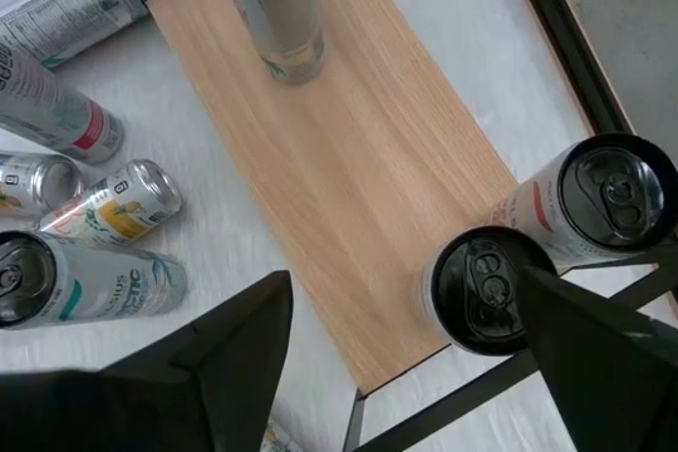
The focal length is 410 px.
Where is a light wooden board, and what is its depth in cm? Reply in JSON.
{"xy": [374, 171], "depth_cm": 34.2}
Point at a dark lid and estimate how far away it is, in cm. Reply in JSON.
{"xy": [484, 258], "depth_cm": 17.3}
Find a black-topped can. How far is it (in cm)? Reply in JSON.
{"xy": [598, 205], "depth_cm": 17.7}
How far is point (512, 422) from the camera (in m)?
0.344
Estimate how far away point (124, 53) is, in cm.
42.1
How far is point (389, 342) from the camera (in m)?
0.317
